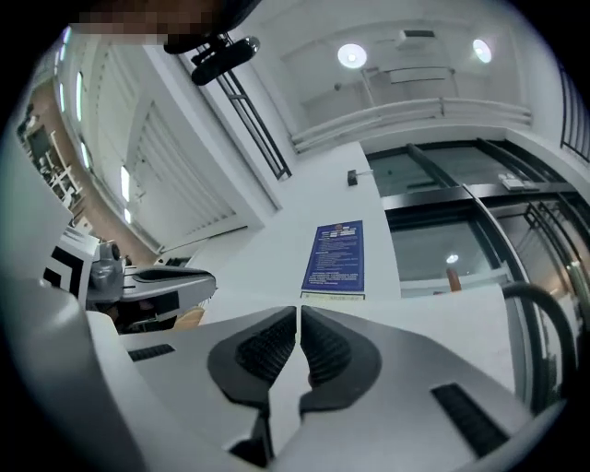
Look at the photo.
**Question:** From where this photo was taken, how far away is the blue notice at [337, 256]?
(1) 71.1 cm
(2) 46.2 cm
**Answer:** (1) 71.1 cm

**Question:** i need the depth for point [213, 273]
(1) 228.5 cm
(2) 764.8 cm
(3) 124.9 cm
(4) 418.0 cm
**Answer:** (3) 124.9 cm

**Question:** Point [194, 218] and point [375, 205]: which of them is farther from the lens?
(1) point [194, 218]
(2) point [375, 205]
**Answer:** (1) point [194, 218]

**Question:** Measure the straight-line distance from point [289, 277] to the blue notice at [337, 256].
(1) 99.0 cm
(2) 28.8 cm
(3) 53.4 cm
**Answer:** (2) 28.8 cm

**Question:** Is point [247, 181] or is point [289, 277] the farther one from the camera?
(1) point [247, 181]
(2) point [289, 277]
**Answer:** (1) point [247, 181]

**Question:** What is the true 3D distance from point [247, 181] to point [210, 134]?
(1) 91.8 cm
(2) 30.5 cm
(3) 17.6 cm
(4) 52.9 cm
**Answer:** (4) 52.9 cm

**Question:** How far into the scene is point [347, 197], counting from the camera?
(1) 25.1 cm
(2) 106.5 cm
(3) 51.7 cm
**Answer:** (2) 106.5 cm

